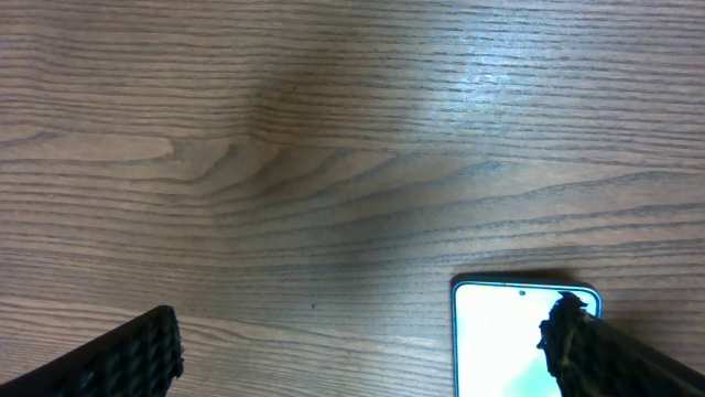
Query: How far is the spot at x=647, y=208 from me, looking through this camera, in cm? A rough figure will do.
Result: 19 centimetres
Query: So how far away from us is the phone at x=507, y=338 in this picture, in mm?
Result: 214 millimetres
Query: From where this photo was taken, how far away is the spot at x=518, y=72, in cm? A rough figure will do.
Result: 18 centimetres
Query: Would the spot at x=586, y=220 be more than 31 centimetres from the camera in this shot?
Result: no
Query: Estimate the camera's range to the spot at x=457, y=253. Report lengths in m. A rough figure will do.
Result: 0.21 metres
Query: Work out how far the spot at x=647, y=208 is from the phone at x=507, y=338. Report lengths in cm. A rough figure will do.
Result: 10 centimetres
